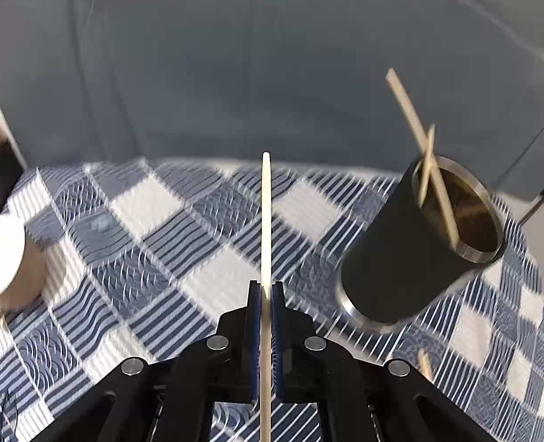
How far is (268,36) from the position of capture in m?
0.23

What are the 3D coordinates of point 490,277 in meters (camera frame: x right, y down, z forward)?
(0.371, 0.093, 0.343)

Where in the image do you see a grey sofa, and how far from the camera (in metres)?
[264, 67], 0.262 metres

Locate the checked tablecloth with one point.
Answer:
[158,222]

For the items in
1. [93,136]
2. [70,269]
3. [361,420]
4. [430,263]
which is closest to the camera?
[361,420]

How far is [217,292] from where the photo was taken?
0.903ft

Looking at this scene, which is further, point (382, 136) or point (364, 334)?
point (382, 136)

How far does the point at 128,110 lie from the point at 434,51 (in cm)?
38.3

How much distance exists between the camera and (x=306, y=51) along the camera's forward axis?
0.25 meters

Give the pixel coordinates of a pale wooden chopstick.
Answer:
[265, 218]

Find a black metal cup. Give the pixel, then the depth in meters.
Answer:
(419, 253), 0.172 meters

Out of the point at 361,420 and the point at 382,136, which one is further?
the point at 382,136

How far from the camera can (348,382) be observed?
61mm

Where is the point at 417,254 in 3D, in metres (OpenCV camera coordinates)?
(0.104, 0.023, 0.174)

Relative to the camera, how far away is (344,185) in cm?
39.4

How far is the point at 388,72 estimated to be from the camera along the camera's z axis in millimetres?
266

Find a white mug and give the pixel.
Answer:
(5, 267)

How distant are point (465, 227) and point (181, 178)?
0.34 metres

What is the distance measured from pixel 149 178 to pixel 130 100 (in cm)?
11.3

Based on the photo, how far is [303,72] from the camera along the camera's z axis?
0.886 feet

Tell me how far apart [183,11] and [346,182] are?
1.043ft

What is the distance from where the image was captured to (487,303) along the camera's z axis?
0.31m
